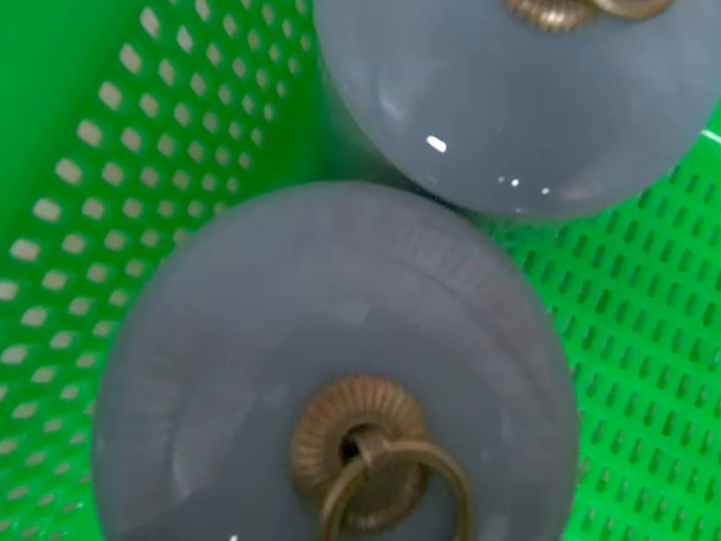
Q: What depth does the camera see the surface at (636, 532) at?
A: Approx. 191 millimetres.
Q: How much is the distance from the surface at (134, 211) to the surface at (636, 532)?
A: Approx. 166 millimetres.
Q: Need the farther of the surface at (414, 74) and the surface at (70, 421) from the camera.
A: The surface at (70, 421).
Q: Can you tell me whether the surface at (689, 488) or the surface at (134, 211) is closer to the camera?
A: The surface at (134, 211).
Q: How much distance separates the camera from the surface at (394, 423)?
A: Approx. 96 millimetres.
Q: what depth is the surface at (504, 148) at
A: Approx. 106 millimetres.
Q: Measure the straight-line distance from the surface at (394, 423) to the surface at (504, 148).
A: Approx. 46 millimetres.
